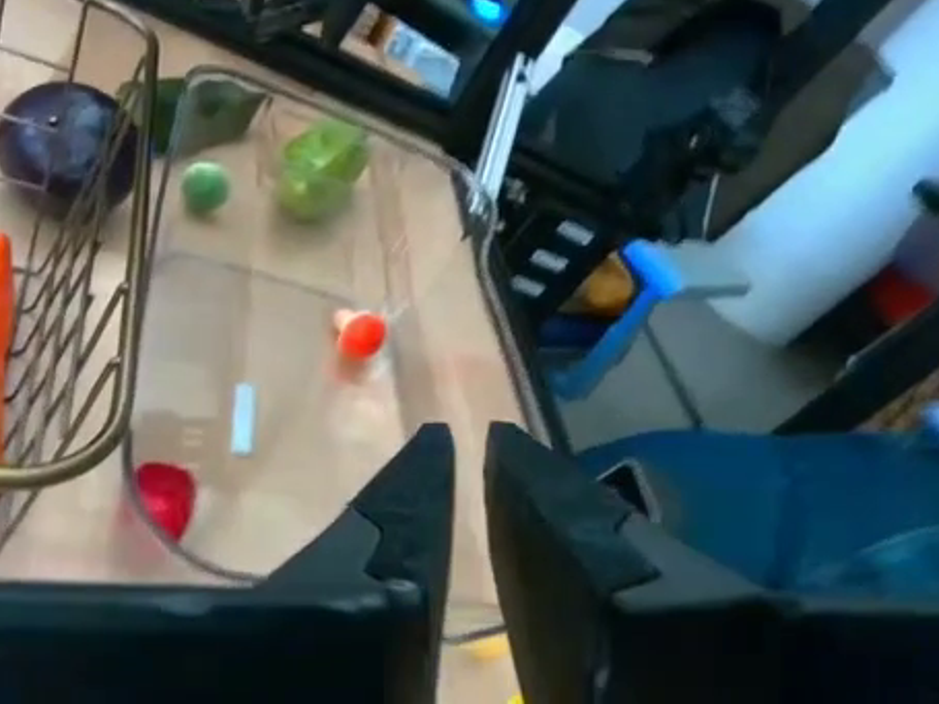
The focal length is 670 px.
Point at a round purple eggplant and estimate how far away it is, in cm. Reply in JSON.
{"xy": [50, 143], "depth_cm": 32.0}
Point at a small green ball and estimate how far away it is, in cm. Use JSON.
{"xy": [207, 188], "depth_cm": 39.8}
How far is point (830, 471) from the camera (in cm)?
63.6
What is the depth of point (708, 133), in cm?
68.5
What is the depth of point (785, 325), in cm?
323.3
